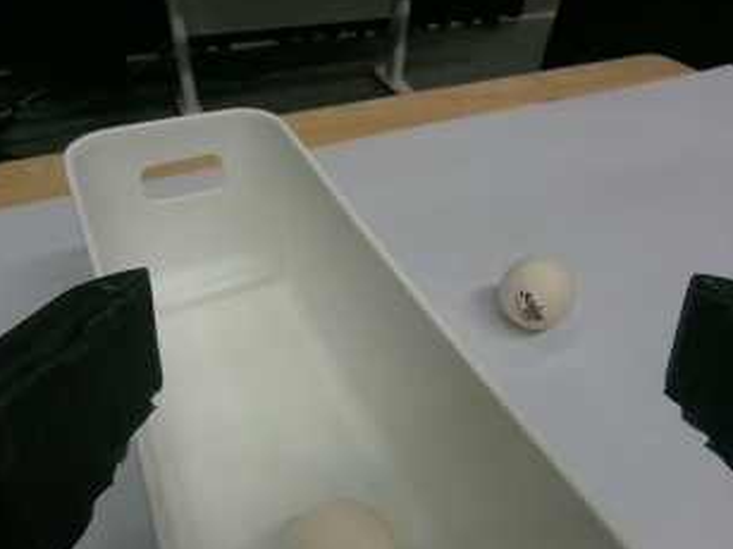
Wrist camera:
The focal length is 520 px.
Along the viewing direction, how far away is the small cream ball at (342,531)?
about 17.7cm
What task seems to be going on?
Probably putting balls into the white bin.
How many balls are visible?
There are two balls visible.
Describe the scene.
A long white bin with a handle slot stands on a table with a pale covering and a wooden edge. One whitish ball is inside the bin and another, with dark printing on it, rests on the table to its right. Dark gripper fingers show at the left and right edges, and the background is dim.
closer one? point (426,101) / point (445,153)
point (445,153)
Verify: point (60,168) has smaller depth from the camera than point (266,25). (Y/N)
Y
